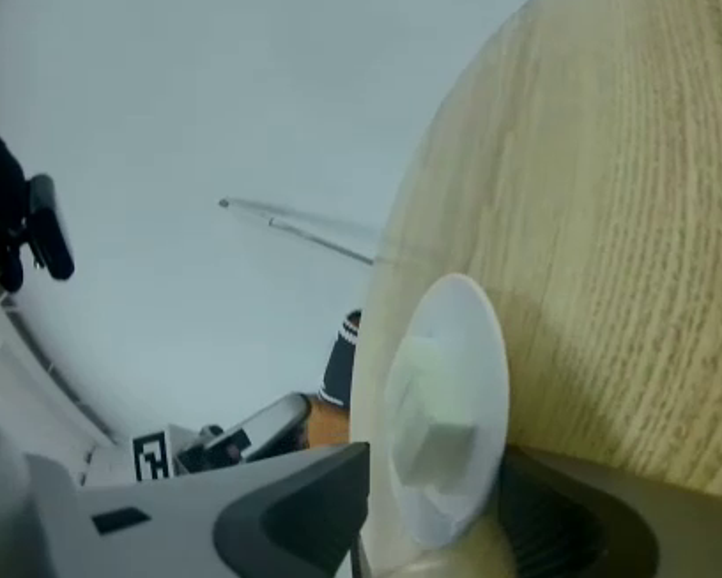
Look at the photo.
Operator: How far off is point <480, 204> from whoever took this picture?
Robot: It's 16.6 cm away.
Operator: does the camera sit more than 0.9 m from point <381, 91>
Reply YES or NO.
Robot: NO
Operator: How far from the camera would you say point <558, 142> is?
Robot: Around 9.8 cm.
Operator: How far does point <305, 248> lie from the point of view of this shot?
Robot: Its depth is about 91.7 cm.
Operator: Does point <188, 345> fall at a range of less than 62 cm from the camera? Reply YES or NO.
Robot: NO
